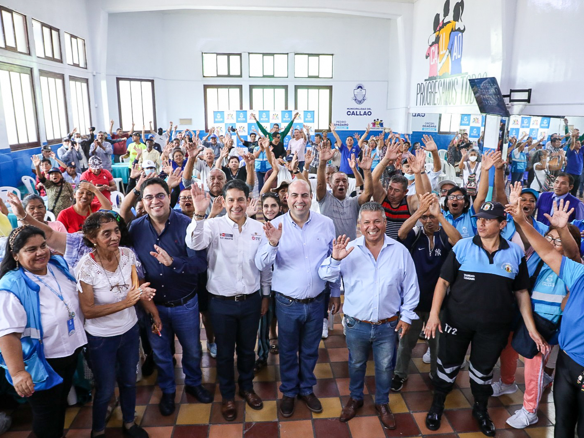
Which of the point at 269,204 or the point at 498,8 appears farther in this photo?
the point at 498,8

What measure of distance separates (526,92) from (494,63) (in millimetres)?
1222

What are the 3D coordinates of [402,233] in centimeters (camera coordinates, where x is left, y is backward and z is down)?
(-88, -321, 11)

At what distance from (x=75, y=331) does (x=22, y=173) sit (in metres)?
8.02

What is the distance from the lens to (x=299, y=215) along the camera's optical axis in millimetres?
2861

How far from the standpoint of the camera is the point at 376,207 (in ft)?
8.67

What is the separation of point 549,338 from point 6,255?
3313 millimetres

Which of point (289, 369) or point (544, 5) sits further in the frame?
point (544, 5)

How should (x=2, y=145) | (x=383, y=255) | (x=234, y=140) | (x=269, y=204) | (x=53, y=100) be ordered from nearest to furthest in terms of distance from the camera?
(x=383, y=255), (x=269, y=204), (x=2, y=145), (x=53, y=100), (x=234, y=140)

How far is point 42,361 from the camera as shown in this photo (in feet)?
7.15

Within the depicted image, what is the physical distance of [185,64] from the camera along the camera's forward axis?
1516 cm

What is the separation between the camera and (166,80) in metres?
15.2

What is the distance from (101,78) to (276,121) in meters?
5.83

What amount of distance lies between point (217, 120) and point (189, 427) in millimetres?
11878

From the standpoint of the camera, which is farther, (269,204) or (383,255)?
(269,204)

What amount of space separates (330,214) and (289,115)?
1111cm

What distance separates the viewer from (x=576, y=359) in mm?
2255

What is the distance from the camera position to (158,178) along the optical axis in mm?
2948

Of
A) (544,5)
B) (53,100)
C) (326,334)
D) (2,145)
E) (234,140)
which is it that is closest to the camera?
(326,334)

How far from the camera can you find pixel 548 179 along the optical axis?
547cm

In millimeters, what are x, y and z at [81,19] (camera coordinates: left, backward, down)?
(6143, -11940, -5826)

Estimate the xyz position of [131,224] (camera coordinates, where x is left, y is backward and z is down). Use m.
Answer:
(1.13, -2.89, 0.04)

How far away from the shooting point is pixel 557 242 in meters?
2.72
